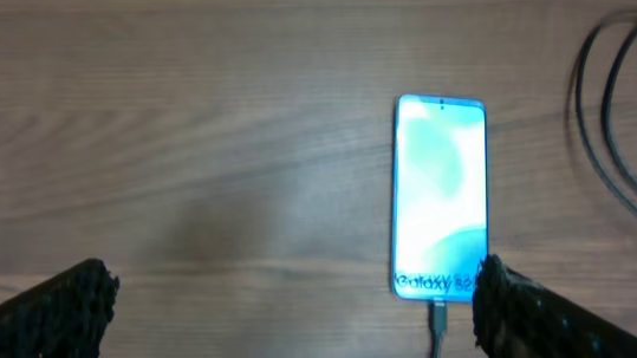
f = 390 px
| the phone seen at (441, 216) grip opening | 3 in |
